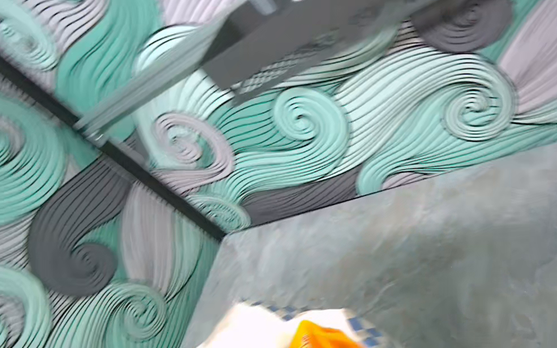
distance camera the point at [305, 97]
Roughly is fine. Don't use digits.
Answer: sixty-nine centimetres
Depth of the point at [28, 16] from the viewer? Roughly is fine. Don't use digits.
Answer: seventy-six centimetres
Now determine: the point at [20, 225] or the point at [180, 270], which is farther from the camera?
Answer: the point at [180, 270]
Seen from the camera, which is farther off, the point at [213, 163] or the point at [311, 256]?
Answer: the point at [213, 163]
